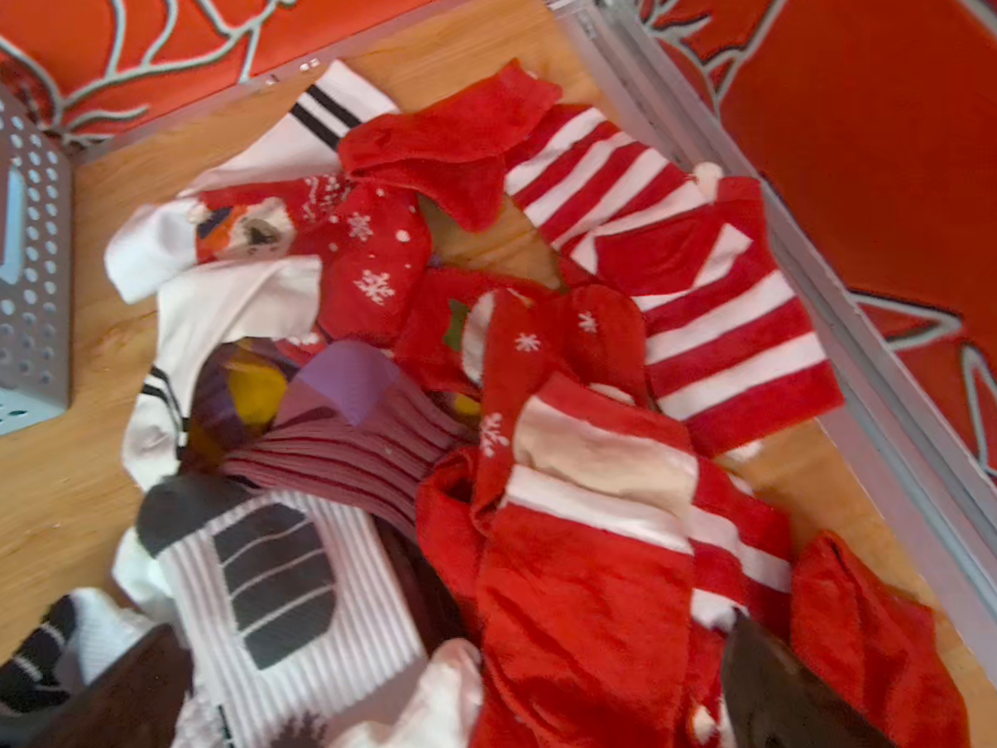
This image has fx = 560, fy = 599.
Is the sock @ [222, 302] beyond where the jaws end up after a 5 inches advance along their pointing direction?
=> Yes.
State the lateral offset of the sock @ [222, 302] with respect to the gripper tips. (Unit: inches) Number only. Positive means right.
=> -4.5
